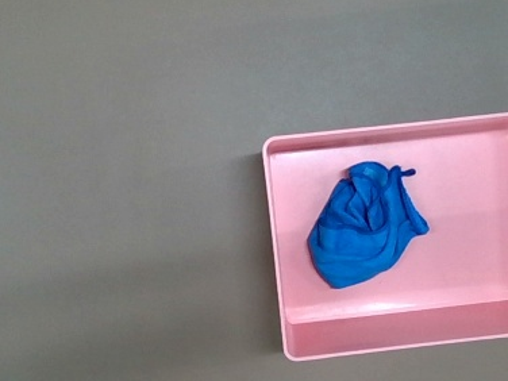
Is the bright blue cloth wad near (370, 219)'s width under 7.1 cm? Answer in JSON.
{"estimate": false}

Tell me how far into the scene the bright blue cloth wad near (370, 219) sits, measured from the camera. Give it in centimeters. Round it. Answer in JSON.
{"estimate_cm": 61}

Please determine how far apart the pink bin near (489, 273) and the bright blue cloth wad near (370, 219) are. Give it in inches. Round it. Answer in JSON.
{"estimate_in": 7}

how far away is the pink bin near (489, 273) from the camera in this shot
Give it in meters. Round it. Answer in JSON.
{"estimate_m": 0.65}

